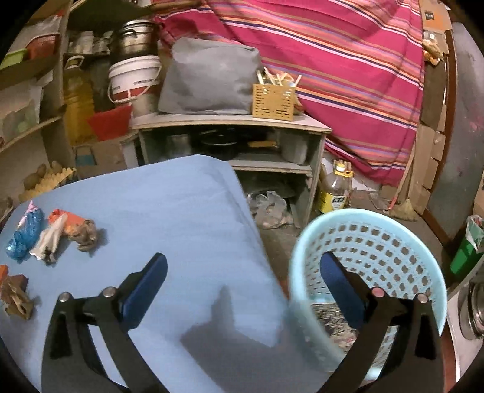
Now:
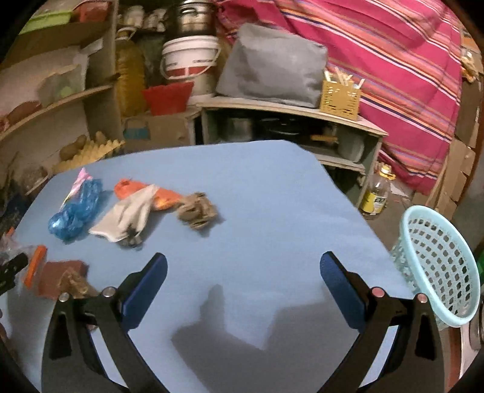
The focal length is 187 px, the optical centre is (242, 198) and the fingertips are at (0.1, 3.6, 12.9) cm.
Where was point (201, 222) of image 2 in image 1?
[86, 244]
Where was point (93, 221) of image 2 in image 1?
[34, 244]
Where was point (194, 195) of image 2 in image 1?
[83, 222]
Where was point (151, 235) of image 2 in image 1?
[62, 254]
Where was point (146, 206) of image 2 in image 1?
[57, 232]
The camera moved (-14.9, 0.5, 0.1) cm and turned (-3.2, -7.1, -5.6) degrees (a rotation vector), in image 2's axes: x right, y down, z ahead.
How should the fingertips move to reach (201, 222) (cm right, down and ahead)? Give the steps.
Same point in image 1: (86, 244)
Lens distortion: too large to triangulate
Estimated depth: about 21.6 cm
Right of the camera = (x - centre x) * depth / focal length = (201 - 242) * 21.6 / 187 = -4.7 cm
Down from the camera = (y - centre y) * depth / focal length = (222 - 198) * 21.6 / 187 = 2.8 cm
Offset = (right, down, depth) - fingertips = (-4.7, 2.8, 21.6) - (0.1, 3.6, 12.9) = (-4.8, -0.8, 8.7) cm
If I closed now, would that point be between the fingertips? no
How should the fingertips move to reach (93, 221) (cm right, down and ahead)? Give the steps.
Same point in image 1: (34, 244)
Lens distortion: too large to triangulate
Estimated depth: about 21.9 cm
Right of the camera: about -23.3 cm
Down from the camera: about 3.6 cm
Offset = (right, down, depth) - fingertips = (-23.3, 3.6, 21.9) - (0.1, 3.6, 12.9) = (-23.4, 0.0, 9.0) cm
If I closed now, would that point be between the fingertips? no
